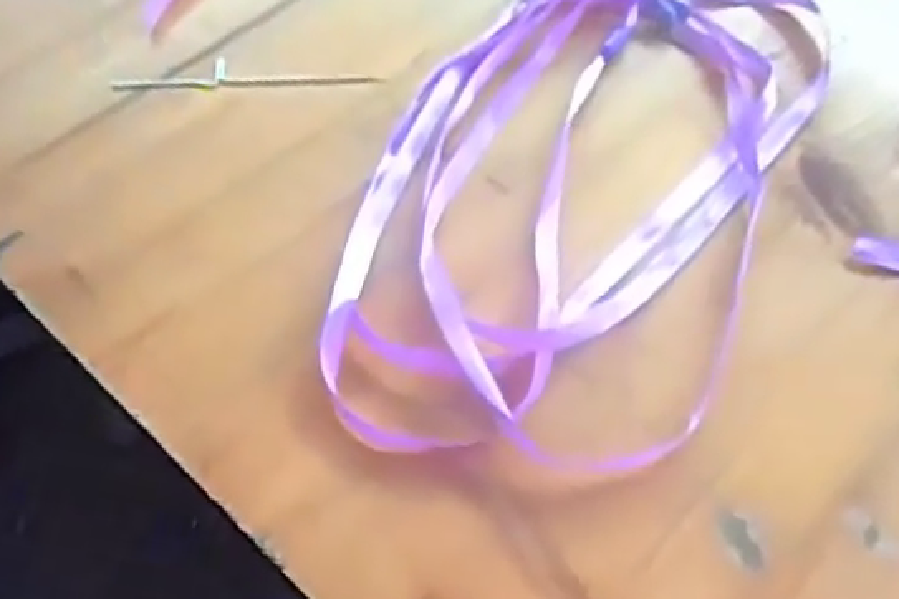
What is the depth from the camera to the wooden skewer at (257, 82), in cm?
46.7
